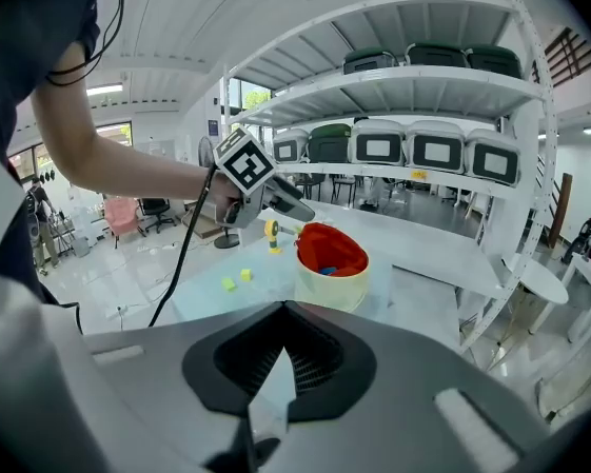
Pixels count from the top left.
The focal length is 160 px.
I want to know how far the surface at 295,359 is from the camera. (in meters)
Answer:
0.095 m
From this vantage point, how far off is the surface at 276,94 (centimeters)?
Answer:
131.9 cm
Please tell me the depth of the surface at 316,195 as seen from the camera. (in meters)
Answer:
2.835 m
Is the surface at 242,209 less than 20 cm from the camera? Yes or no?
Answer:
no
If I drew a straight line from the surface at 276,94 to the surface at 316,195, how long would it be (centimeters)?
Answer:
179.3 cm
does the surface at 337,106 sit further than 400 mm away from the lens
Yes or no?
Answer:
yes
